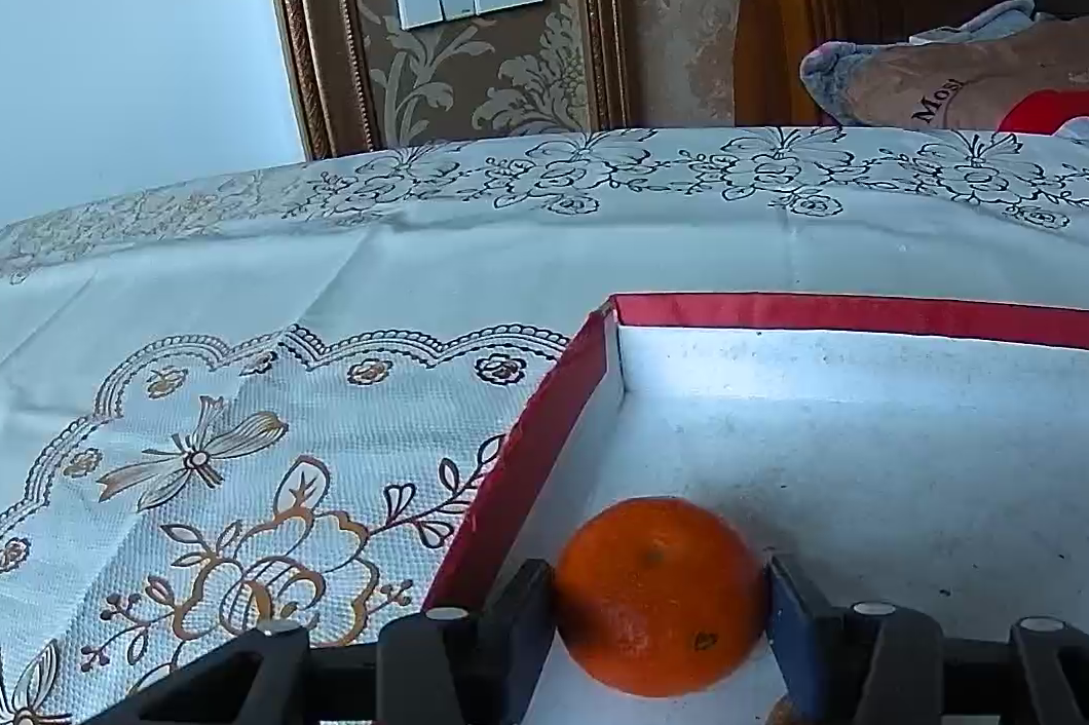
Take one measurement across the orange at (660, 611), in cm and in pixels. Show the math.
Physical size ≈ 3.8 cm
Edges: (652, 498), (667, 695)
Apparent size = √((667 - 652)² + (695 - 498)²) = 198 px
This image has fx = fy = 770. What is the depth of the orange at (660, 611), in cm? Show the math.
Depth = focal length · physical size / apparent size = 770 · 3.8 / 198 = 14.8 cm
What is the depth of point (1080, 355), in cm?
21.2
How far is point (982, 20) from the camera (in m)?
1.17
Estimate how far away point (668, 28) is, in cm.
100.4
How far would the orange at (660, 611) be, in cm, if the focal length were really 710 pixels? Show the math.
Depth = focal length · physical size / apparent size = 710 · 3.8 / 198 = 13.6 cm
